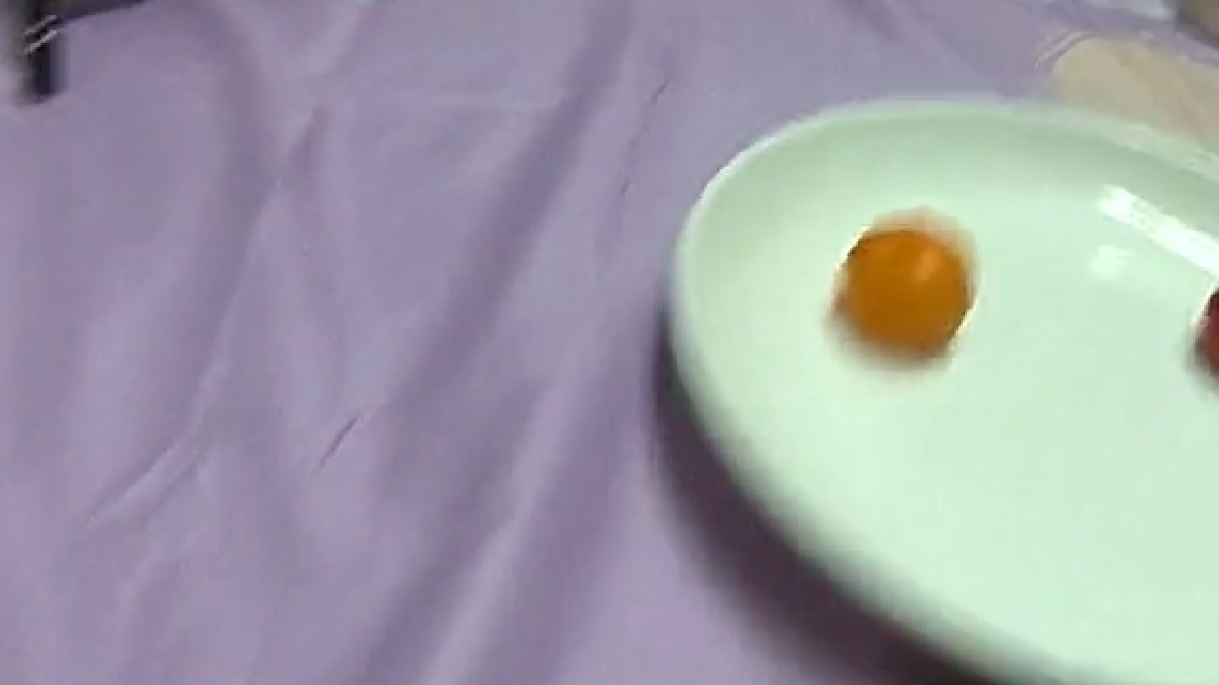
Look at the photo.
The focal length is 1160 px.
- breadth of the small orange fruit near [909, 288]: 1.4 inches
